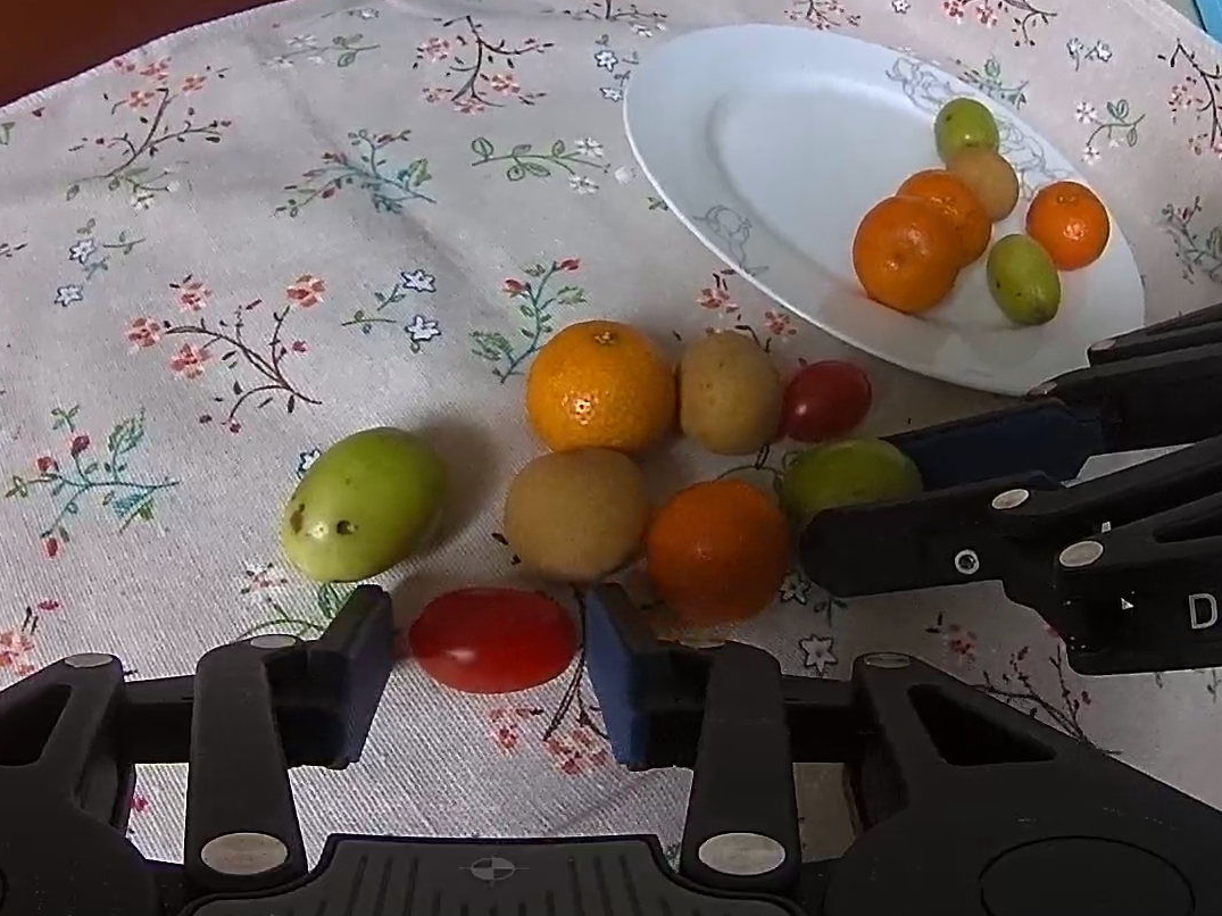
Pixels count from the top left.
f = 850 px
If you use the green fruit near (364, 507) as a reference, is the orange near (597, 389) on the left or the right in the photo?
=> right
In terms of the image's left and right, which way does the green fruit near (364, 507) go to reach the plate near (767, 138)?
=> right
Answer farther or closer: relative to the camera, which way must the orange near (597, 389) move to reach the plate near (767, 138)?
=> farther
When the green fruit near (364, 507) is the comparison point, does the plate near (767, 138) sit farther from the camera or closer to it?
=> farther
I'm curious, is the green fruit near (364, 507) narrower than 0.09 meters?
=> yep
